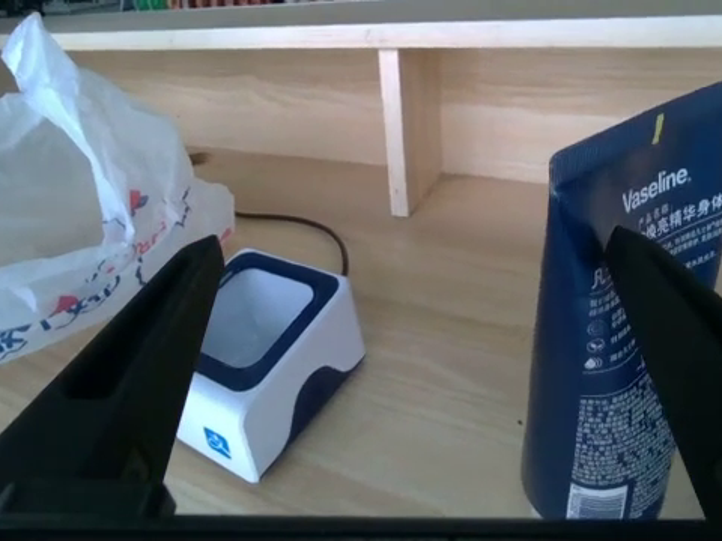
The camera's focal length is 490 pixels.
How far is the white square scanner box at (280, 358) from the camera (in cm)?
26.6
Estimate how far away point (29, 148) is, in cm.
46.3
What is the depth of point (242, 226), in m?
0.49
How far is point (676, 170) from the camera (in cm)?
11.9
